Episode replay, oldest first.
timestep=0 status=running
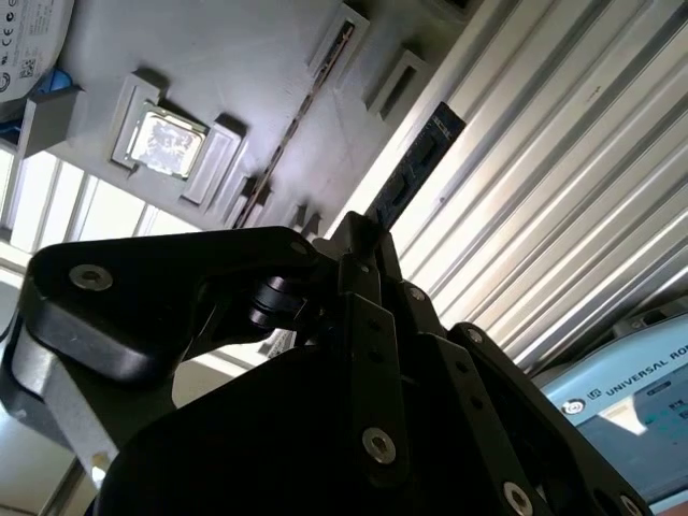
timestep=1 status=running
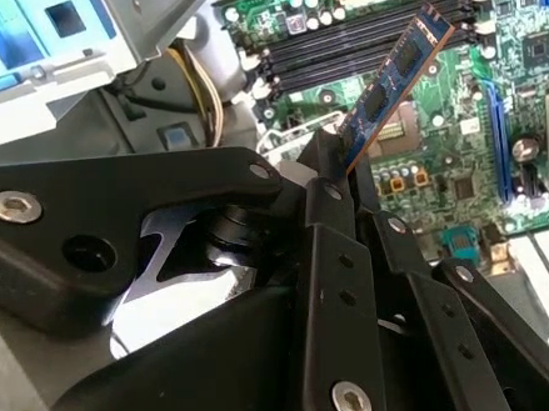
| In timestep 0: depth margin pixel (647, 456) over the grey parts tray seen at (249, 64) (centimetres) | 13.3 |
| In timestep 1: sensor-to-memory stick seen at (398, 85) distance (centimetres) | 12.9 |
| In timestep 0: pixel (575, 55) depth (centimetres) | 22.7 |
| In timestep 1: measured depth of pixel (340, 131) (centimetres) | 15.0 |
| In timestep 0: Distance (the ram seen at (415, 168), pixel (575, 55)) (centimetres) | 15.7 |
